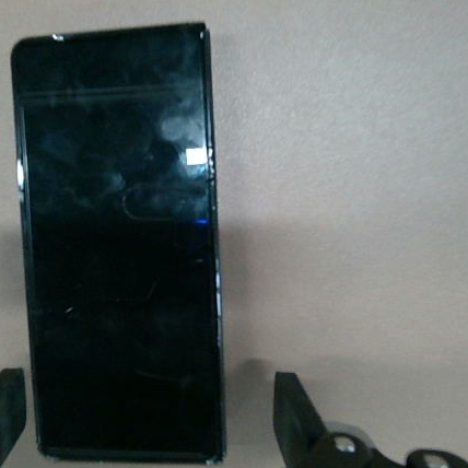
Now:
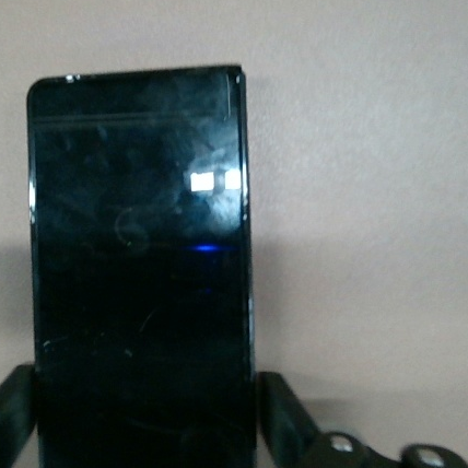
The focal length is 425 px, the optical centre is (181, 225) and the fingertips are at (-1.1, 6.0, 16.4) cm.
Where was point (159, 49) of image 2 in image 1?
[131, 9]
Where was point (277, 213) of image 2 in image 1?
[242, 161]
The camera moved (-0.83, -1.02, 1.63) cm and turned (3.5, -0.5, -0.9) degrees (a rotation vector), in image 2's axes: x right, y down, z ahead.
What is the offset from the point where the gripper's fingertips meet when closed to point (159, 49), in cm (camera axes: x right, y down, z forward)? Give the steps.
In image 1: (131, 9)
Lens distortion: small
With the camera's turn undone = (131, 9) rotated by (-3.5, 0.5, 0.9) degrees = (139, 40)
Disparity in x = 139 - 159 = -20 px
Pixels from centre = 139 - 181 = -42 px
Depth = (focal length * move right - pixels from centre * move ahead) / disparity = (425 * (-0.83) - (-42) * 1.63) / (-20) = (-352.75 - (-68.46)) / (-20) = -284.29 / (-20) = 14.2 cm
Right of the camera = (x - centre x) * depth / focal length = (159 - 181) * 14.2 / 425 = -0.7 cm
Down from the camera = (y - centre y) * depth / focal length = (49 - 225) * 14.2 / 425 = -5.9 cm
Offset = (right, down, depth) - fingertips = (-0.7, -5.9, 14.2) - (-1.1, 6.0, 16.4) = (0.4, -11.9, -2.2) cm
Between the fingers? no
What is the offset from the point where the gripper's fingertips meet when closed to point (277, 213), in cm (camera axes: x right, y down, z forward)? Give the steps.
In image 1: (242, 161)
Lens distortion: small
With the camera's turn undone = (242, 161) rotated by (-3.5, 0.5, 0.9) degrees = (246, 188)
Disparity in x = 246 - 277 = -31 px
Pixels from centre = 246 - 181 = 65 px
Depth = (focal length * move right - pixels from centre * move ahead) / disparity = (425 * (-0.83) - 65 * 1.63) / (-31) = (-352.75 - 105.95) / (-31) = -458.7 / (-31) = 14.8 cm
Right of the camera = (x - centre x) * depth / focal length = (277 - 181) * 14.8 / 425 = 3.3 cm
Down from the camera = (y - centre y) * depth / focal length = (213 - 225) * 14.8 / 425 = -0.4 cm
Offset = (right, down, depth) - fingertips = (3.3, -0.4, 14.8) - (-1.1, 6.0, 16.4) = (4.4, -6.4, -1.6) cm
Between the fingers? no
